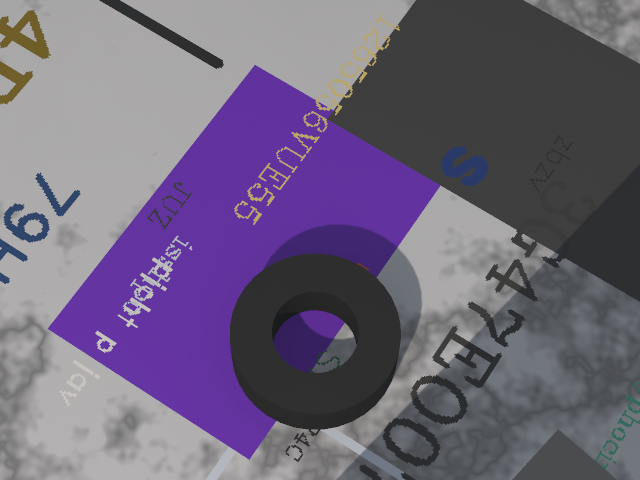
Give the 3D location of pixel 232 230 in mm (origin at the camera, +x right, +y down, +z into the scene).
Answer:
(-34, -4, 590)

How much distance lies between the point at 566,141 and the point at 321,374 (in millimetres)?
147

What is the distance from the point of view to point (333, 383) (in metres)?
0.545

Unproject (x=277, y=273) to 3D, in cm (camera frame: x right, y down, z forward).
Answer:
(-1.6, 1.2, 56.2)

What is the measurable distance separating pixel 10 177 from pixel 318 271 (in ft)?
0.434

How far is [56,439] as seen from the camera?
1.818ft

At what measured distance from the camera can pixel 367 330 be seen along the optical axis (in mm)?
554

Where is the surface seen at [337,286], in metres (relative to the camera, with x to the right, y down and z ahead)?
(0.007, 0.017, 0.561)

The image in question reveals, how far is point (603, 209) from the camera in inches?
23.50

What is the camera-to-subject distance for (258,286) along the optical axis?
0.560 m

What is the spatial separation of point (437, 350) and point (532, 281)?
47mm

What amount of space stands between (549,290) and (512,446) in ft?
0.213

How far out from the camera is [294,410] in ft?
1.773

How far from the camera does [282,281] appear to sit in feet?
1.841

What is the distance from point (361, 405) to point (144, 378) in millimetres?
83

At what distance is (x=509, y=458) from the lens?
1.818ft

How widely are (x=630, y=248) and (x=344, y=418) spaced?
13.4cm

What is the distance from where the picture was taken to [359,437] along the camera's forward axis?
557mm
